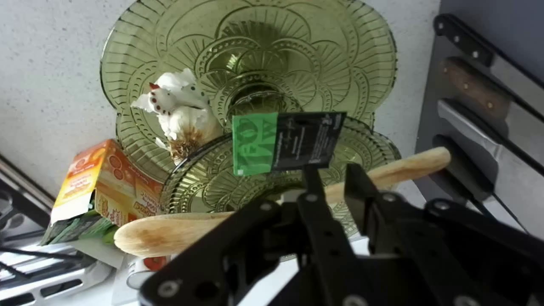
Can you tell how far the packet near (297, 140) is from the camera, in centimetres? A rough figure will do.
22 centimetres
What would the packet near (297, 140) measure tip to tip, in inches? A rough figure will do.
3 inches
